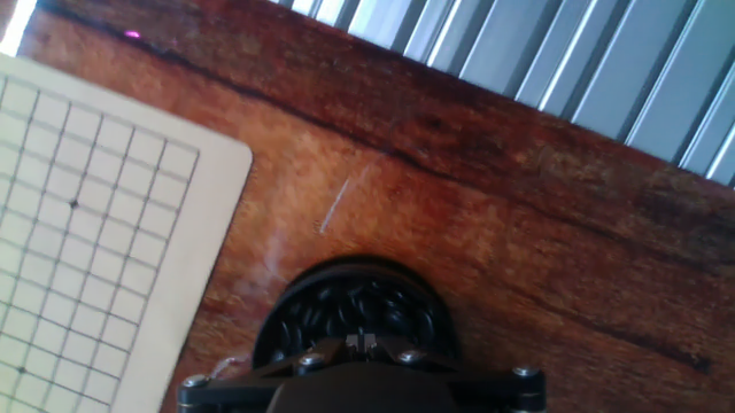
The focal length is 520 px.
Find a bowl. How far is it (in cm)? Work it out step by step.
Pixel: (357, 301)
Edge pixels: (270, 313), (444, 304)
Apparent size = √((444 − 270)² + (313 − 304)²) = 174 px
True size ≈ 10.9 cm
Depth = focal length × true size ÷ apparent size = 520 × 10.9 ÷ 174 = 32.6 cm
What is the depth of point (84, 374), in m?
0.38
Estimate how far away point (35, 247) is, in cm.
37.3
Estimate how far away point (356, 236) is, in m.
0.36
